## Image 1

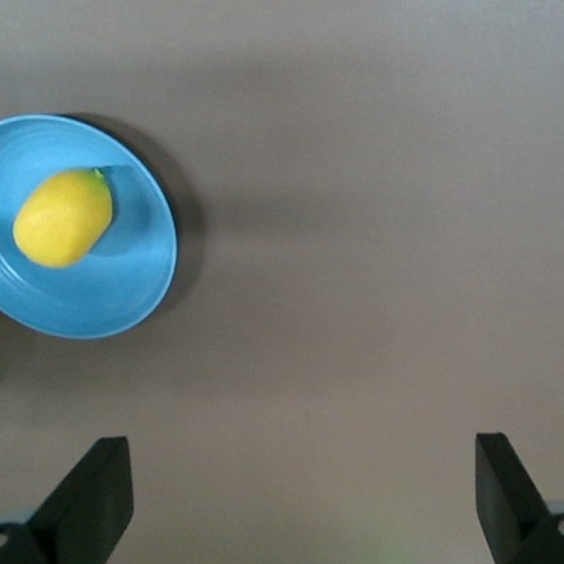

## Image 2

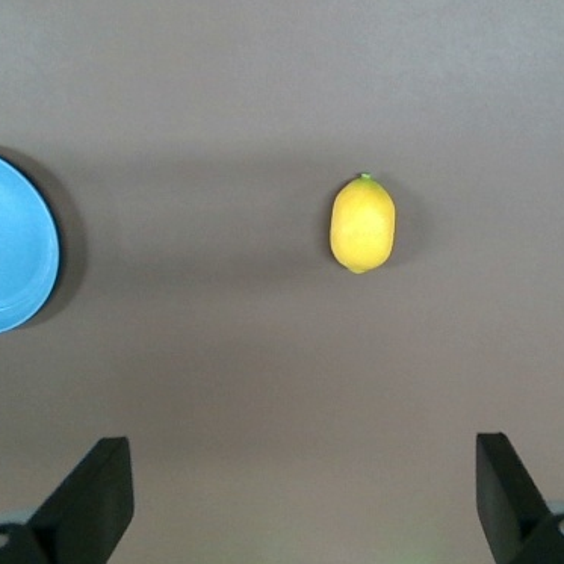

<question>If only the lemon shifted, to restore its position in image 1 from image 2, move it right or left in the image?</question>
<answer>Left</answer>
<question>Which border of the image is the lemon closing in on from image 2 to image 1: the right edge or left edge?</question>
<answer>Left edge</answer>
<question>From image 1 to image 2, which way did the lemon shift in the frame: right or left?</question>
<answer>Right</answer>
